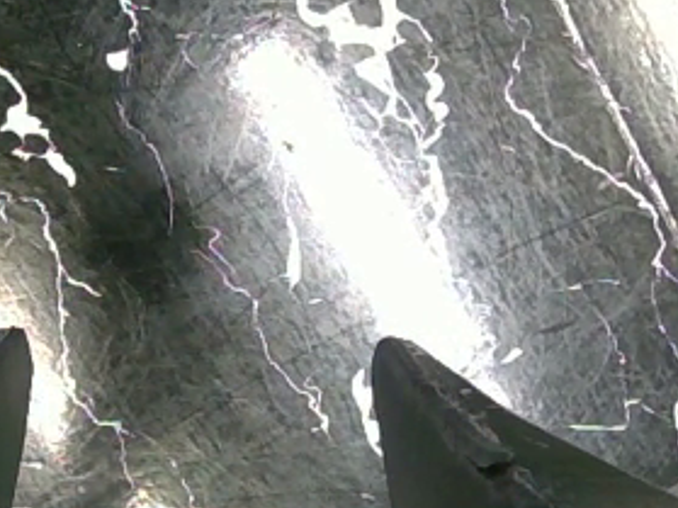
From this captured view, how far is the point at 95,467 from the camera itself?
0.876 ft

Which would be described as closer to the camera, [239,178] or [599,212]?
[239,178]

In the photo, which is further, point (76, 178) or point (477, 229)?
point (477, 229)

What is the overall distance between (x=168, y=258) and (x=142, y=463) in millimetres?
60

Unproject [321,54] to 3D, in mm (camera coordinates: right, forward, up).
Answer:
(-5, 261, 55)

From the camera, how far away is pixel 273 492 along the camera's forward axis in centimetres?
27.9

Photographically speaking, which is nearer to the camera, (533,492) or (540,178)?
(533,492)

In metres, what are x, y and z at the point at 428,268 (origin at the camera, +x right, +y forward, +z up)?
(0.025, 0.278, -0.004)

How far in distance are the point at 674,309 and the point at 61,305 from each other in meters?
0.180

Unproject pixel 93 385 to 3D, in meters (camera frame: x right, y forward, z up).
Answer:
(-0.070, 0.263, -0.037)

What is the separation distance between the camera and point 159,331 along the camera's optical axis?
26.5 cm

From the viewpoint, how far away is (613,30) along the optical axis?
10.93 inches

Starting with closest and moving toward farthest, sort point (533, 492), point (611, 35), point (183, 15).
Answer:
point (533, 492)
point (183, 15)
point (611, 35)

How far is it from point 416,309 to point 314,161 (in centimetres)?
5.3

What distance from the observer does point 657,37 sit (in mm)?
280

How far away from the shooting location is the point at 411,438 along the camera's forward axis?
0.133 m

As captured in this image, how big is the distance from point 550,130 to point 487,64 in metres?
0.027

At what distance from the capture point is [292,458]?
0.279 meters

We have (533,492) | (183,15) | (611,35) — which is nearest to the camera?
(533,492)

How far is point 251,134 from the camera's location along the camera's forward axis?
0.261 meters

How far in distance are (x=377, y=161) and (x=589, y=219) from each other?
0.065 metres

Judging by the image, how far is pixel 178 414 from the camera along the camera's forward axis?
0.885 ft

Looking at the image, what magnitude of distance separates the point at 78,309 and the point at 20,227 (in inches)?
1.11
